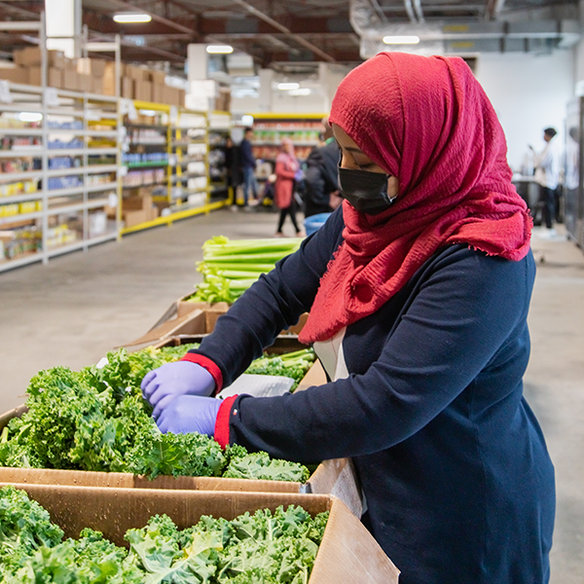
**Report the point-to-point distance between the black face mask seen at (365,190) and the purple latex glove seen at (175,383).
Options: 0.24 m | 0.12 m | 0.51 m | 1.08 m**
0.51 m

